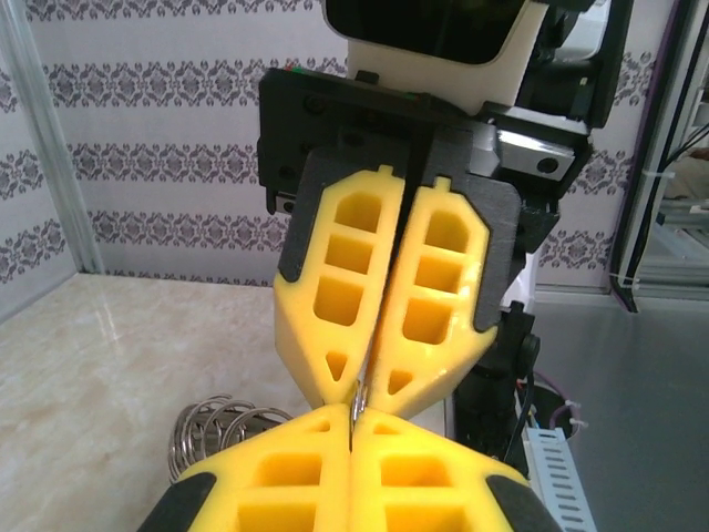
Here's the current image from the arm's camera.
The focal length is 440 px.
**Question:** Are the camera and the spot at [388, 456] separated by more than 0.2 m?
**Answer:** no

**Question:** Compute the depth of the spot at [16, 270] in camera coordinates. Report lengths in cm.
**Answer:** About 76.9 cm.

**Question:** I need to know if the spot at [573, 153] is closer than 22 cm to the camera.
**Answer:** yes

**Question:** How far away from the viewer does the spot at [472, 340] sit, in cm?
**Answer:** The depth is 10.1 cm.

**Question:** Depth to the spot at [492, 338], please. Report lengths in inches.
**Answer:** It's about 4.1 in away.

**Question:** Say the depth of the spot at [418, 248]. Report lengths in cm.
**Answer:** Depth: 10.7 cm.

